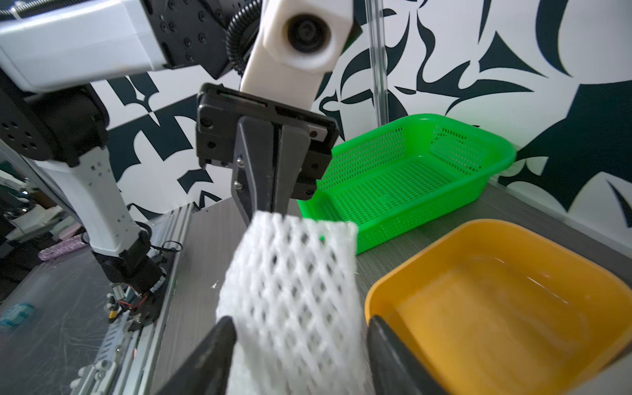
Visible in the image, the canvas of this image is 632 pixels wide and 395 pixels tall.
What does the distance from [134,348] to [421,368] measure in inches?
22.29

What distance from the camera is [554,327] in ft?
0.842

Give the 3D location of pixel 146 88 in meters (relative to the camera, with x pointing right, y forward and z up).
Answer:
(-0.426, 0.599, 0.280)

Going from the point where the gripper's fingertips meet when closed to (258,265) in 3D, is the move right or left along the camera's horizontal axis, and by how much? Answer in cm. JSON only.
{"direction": "left", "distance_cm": 1.9}

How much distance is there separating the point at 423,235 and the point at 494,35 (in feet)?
1.149

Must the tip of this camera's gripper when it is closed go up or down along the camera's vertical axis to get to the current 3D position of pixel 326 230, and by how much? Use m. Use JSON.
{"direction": "up", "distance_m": 0.039}

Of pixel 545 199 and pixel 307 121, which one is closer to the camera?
pixel 307 121

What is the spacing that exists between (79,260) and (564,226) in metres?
1.262

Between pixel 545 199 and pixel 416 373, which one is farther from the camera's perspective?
pixel 545 199

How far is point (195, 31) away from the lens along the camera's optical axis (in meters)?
0.183

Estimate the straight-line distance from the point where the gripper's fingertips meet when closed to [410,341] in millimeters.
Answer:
272

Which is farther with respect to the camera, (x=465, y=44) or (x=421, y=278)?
(x=465, y=44)

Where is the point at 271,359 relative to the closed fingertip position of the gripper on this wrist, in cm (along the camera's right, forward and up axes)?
(-1.2, -1.7, -0.2)

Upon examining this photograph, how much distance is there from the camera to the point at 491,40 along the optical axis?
394mm

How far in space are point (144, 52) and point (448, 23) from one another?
1.821 ft

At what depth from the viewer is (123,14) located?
19.1 centimetres

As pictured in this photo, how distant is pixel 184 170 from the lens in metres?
0.731

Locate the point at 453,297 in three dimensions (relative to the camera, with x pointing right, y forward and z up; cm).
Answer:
(21.2, 31.3, -13.0)

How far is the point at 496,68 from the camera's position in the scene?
40.4 centimetres

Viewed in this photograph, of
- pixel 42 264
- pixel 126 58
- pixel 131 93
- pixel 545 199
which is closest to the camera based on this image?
pixel 126 58

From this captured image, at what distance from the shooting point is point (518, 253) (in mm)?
304

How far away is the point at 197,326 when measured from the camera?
424 mm

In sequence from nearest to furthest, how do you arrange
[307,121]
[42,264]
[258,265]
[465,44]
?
[258,265], [307,121], [465,44], [42,264]

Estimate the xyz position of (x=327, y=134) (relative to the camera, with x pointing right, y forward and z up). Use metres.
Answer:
(0.018, 0.172, 0.047)

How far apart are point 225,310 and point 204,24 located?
0.201m

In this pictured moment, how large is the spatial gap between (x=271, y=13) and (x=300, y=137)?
0.063 m

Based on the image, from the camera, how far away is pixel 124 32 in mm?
199
